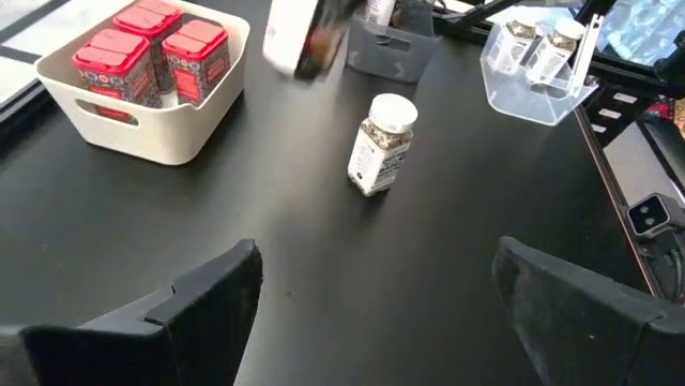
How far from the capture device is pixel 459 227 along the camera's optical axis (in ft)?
1.293

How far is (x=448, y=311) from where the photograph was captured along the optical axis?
32.8cm

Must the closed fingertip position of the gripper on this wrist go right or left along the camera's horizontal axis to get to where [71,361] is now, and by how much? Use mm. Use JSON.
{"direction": "left", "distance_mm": 42}

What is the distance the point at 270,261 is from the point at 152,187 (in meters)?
0.145

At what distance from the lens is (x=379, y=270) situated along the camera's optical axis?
340 millimetres

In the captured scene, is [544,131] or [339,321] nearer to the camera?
[339,321]

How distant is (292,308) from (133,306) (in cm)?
24.9

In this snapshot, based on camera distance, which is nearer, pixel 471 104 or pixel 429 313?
pixel 429 313

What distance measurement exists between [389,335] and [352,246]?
9.1cm

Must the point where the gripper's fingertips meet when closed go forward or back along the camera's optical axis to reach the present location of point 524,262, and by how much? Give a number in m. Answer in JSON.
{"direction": "back", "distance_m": 0.021}

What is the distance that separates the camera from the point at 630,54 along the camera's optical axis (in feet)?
8.265

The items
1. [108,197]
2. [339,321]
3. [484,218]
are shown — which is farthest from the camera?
[484,218]

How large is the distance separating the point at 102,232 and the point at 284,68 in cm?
22.4

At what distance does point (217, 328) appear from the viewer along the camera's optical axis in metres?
0.075

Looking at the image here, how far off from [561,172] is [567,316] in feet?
1.643

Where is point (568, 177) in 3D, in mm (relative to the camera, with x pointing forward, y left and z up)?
(491, -318, 28)

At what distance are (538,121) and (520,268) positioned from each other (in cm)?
56.1

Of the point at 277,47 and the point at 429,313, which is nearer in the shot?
the point at 277,47

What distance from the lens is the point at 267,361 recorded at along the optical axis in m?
0.272

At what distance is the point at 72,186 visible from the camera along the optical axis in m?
0.331

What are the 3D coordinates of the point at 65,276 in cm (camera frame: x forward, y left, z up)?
(28.1, 23.0, -6.5)

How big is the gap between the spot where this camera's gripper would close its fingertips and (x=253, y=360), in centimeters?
21.1

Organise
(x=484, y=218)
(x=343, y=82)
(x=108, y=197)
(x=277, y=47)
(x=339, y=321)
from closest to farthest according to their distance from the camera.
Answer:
(x=277, y=47) → (x=339, y=321) → (x=108, y=197) → (x=484, y=218) → (x=343, y=82)

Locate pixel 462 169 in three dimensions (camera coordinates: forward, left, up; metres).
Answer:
(0.455, -0.154, 0.036)

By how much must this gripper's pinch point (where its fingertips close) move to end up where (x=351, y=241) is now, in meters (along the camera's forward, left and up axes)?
(0.245, 0.004, -0.027)

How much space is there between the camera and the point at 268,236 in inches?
13.36

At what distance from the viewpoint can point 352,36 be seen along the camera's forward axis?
1.685 ft
